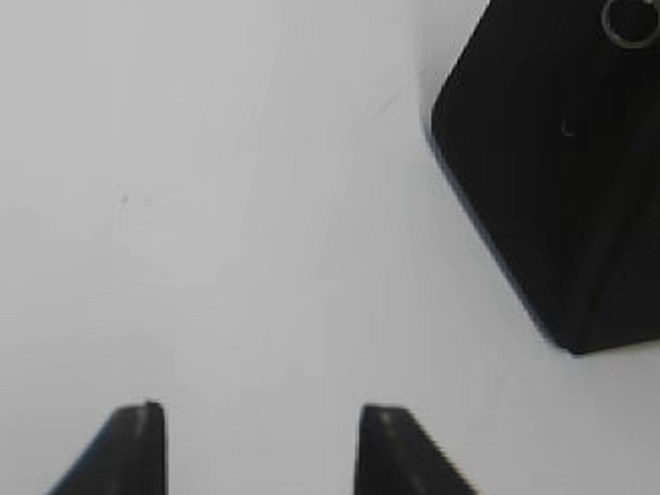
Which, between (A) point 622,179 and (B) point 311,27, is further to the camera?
(B) point 311,27

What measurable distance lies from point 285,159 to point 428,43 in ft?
0.45

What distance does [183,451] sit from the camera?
1.175 feet

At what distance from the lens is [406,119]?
0.51 meters

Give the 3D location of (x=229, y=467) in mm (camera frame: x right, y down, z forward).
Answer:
(-36, 80, 357)

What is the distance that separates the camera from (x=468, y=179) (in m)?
0.47

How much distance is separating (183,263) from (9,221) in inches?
3.08

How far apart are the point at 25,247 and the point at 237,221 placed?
94 mm

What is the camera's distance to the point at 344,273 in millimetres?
431

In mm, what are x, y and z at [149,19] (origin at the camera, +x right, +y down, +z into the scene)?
(-99, -126, 533)

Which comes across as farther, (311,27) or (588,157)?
(311,27)

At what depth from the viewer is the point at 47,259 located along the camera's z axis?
1.333ft

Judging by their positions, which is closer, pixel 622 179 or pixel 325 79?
pixel 622 179

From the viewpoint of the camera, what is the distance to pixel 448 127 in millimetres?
483

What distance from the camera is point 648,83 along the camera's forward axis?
36.1cm

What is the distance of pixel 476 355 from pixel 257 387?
9.4cm

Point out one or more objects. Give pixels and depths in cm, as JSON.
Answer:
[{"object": "bag", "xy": [640, 169], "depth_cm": 37.1}]

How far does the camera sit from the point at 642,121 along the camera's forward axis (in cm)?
36.4
